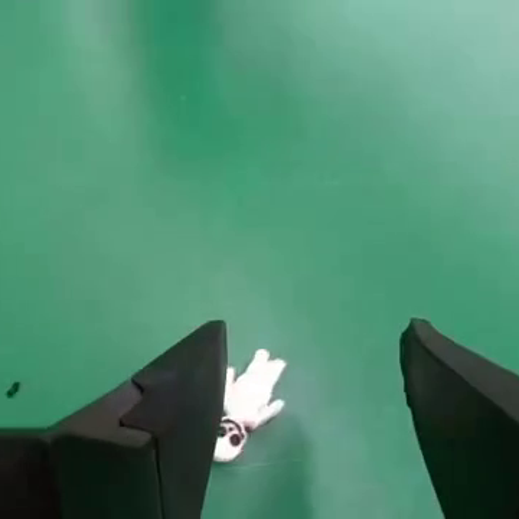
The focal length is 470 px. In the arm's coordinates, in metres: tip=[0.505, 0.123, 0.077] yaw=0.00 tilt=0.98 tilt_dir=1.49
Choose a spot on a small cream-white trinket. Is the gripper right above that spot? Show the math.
Small cream-white trinket: at (245, 404)
Spot straight below the gripper: (290, 401)
Error right in the image ≈ -0.014 m
Error up in the image ≈ -0.003 m
Image right, in the arm's axes = (cos(yaw), sin(yaw)) = (cos(0.00), sin(0.00)) = (1.000, 0.000)
Image up, in the arm's axes = (-sin(yaw), cos(yaw)) = (0.000, 1.000)
Move = error right × image right + error up × image up = -0.014 × (1.000, 0.000) + (-0.003) × (0.000, 1.000) = (-0.014, -0.003) m
Target = tip + move = (0.505, 0.123) + (-0.014, -0.003) = (0.491, 0.120) m
Length of the move = √((-0.014)² + (-0.003)²) = 0.014 m
Lined up (within 0.02 m)? 0.014 < 0.02, so yes
